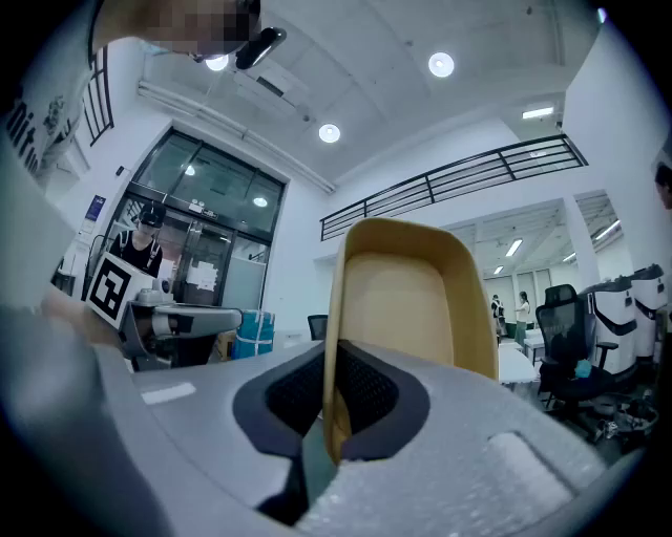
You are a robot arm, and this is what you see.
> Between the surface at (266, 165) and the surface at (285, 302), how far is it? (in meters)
3.533 m.
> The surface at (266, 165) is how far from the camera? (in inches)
139.7 in.
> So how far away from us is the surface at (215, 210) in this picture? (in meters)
2.896 m.
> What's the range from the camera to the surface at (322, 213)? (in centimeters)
471.1 cm.
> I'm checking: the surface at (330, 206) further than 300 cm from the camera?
Yes.
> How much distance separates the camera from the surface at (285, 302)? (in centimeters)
353.1 cm.
